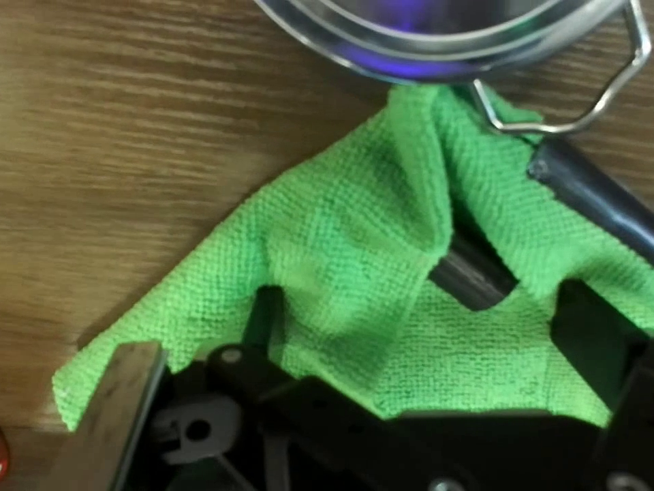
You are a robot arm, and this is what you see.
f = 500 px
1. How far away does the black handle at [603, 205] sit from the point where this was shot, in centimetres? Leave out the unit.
13.3
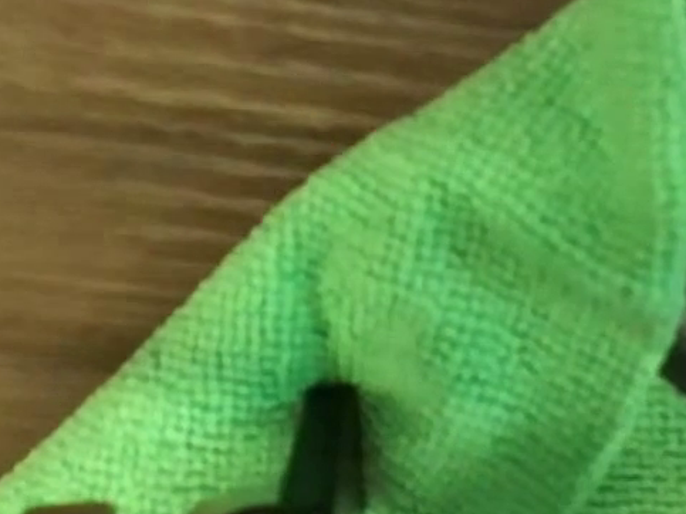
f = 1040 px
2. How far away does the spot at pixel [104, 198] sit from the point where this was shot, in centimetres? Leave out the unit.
17.0
